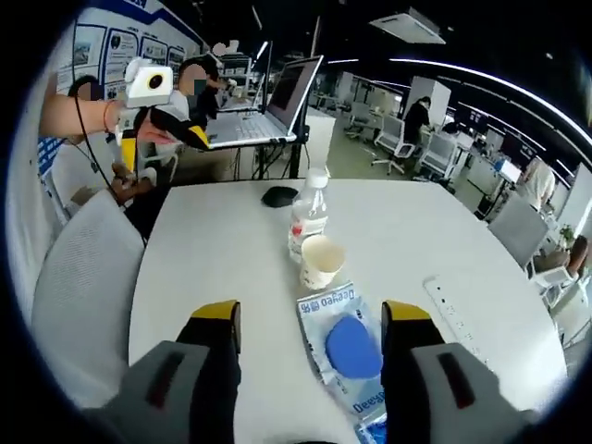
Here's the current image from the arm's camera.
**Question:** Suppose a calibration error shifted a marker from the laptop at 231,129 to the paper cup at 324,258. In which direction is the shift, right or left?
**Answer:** right

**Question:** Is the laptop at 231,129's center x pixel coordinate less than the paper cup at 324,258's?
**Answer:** yes

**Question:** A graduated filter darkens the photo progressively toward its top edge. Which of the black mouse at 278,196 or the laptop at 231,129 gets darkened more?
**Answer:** the laptop

